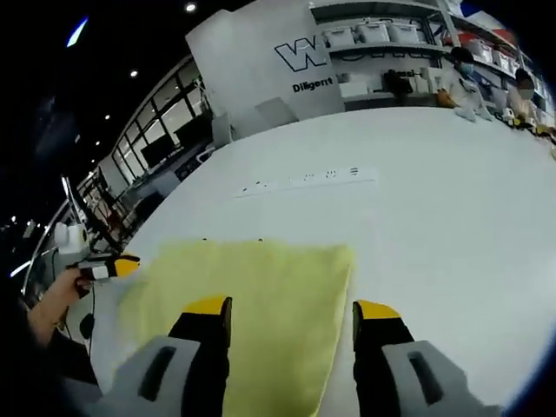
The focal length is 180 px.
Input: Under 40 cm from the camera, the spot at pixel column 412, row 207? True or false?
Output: true
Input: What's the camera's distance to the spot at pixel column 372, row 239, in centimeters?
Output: about 18.9 cm
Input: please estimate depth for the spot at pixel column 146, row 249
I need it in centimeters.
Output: about 36.9 cm
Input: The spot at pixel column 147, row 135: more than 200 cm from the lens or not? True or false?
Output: true
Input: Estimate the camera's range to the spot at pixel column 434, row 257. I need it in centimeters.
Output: about 13.9 cm
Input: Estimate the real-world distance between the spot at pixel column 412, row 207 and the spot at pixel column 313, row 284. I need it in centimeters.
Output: about 16.1 cm
